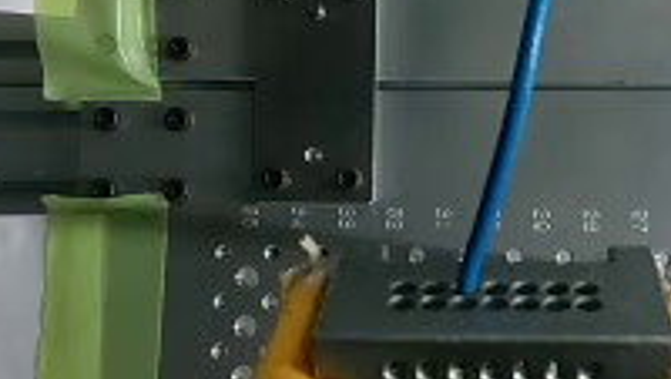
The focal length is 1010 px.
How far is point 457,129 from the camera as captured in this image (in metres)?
0.411

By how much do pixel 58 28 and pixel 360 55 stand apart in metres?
0.127

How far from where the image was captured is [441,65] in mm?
414

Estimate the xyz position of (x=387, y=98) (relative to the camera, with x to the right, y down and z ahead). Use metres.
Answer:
(0.021, -0.037, 0.418)

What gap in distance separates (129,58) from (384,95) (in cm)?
10.7

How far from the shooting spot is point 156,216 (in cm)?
43.2

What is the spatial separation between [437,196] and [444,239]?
0.018m

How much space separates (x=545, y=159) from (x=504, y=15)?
0.062 meters

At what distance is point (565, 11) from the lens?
405 millimetres

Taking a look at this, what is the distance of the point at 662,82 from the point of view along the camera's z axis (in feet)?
1.300

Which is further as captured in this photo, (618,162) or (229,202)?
(229,202)

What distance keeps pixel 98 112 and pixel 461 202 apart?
15.7 centimetres

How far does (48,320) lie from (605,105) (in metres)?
0.245

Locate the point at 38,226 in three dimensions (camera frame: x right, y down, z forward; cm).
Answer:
(-12.1, 1.5, 44.3)

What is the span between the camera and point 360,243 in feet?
1.364

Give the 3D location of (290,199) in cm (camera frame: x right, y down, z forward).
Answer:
(-1.8, 0.4, 41.7)

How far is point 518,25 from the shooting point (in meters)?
0.409

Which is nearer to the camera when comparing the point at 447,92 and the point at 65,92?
the point at 447,92

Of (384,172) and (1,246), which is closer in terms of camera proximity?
(384,172)

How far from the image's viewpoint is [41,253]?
442 mm

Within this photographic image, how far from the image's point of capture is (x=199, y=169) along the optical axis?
1.413ft
